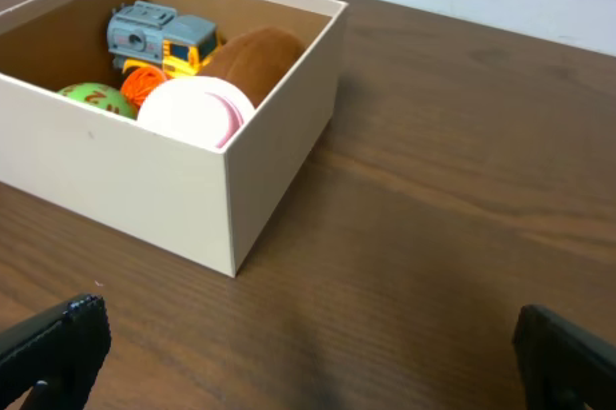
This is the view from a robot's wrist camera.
In the camera's picture, would you move the gripper up or down to point at the brown plush toy at (259, 55)? Answer in a sentence.
To line up on the brown plush toy at (259, 55), the camera view shows the gripper should go up.

How much does the wrist need to advance for the fingertips to be even with the brown plush toy at (259, 55), in cm? No need to be exact. Answer in a sentence.
The along-axis distance from the fingertips to the brown plush toy at (259, 55) works out to 22 centimetres.

Q: lateral offset of the brown plush toy at (259, 55) from the end effector's fingertips. (Unit: cm) No need to be exact. Answer in a sentence.
I need to move sideways to line up with the brown plush toy at (259, 55), and the move is 3 centimetres left.

